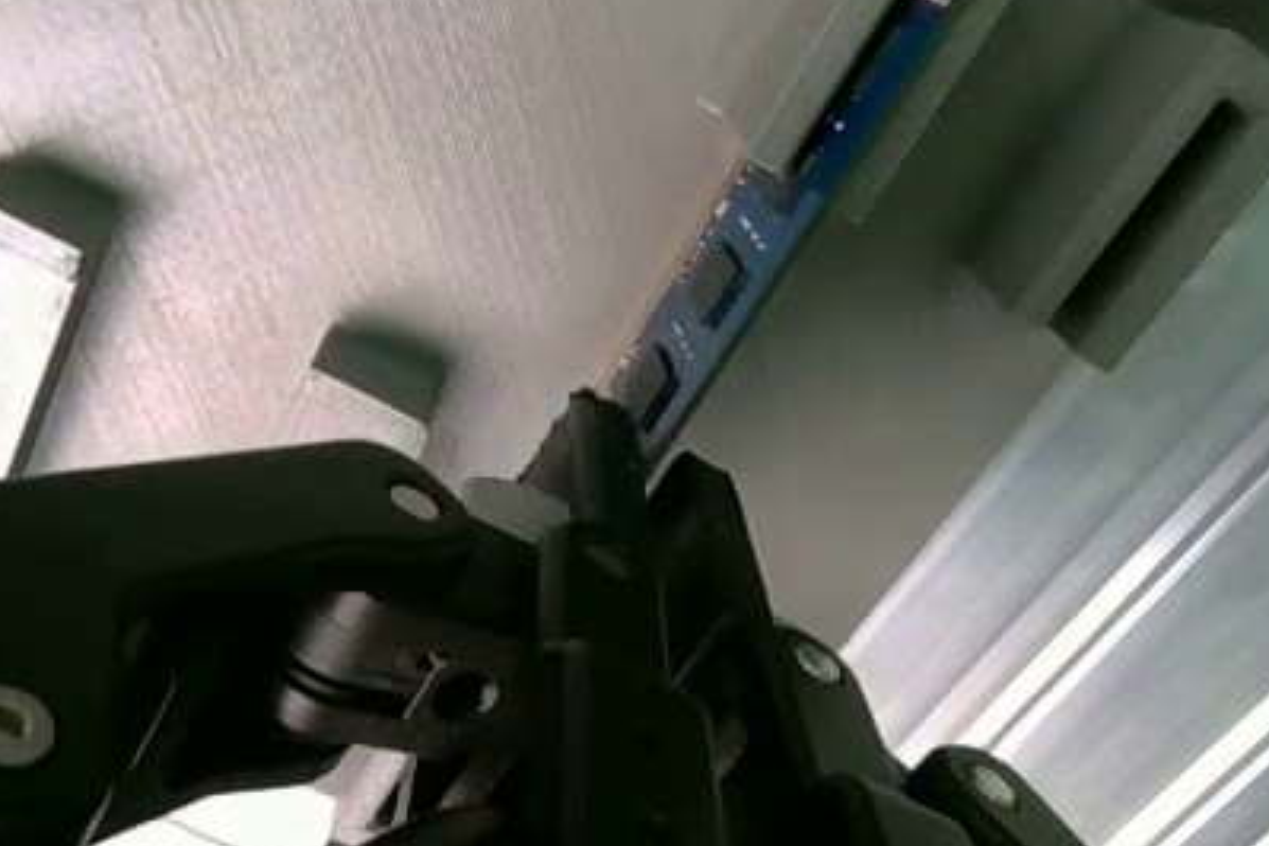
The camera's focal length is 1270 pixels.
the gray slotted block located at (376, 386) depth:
16.3 cm.
